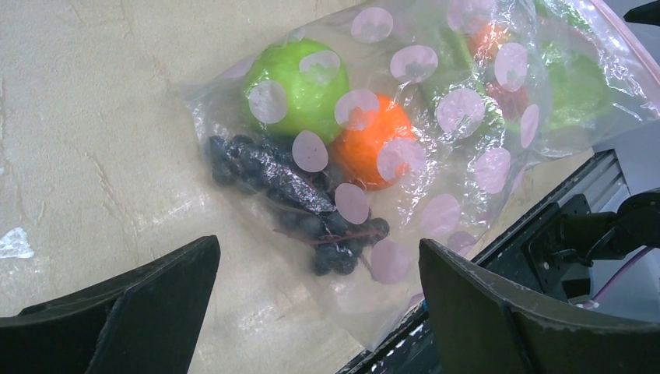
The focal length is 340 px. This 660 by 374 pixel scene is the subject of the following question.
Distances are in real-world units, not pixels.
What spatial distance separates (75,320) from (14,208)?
0.573 ft

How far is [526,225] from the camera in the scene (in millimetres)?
445

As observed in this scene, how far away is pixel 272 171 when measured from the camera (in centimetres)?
21.4

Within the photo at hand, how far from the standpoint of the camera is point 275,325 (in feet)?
0.818

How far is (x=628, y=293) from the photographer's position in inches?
22.04

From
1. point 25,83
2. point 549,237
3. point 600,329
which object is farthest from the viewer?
point 549,237

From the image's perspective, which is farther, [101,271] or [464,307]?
[101,271]

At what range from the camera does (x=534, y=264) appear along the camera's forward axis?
1.380ft

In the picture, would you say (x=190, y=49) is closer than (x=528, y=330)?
No

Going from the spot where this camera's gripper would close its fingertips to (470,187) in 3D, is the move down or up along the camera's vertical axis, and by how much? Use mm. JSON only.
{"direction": "up", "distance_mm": 25}

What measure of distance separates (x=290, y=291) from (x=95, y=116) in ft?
0.589

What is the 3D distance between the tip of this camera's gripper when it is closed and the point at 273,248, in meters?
0.119

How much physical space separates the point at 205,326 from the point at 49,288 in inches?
3.54

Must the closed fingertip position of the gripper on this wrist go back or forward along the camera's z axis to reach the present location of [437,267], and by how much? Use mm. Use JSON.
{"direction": "back", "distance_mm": 28}

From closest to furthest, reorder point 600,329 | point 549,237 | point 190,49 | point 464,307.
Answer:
1. point 600,329
2. point 464,307
3. point 190,49
4. point 549,237

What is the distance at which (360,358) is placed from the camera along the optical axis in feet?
0.929

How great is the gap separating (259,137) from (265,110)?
18 mm

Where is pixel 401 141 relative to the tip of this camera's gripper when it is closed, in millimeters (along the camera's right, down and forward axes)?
(46, -52, 48)

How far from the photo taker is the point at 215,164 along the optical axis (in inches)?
8.83

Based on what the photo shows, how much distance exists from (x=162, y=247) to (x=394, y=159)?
6.30 inches

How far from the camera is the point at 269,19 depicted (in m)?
0.292

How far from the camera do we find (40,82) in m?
0.200

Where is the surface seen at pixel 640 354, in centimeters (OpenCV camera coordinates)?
(4.1, 2.2, 4.5)

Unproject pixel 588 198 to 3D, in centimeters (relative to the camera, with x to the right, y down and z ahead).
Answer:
(42.2, 1.6, 55.3)

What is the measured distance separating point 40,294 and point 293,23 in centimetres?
27.2

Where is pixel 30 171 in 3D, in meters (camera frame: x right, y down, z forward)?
(-0.174, -0.010, 0.190)

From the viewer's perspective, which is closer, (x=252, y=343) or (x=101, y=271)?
(x=101, y=271)
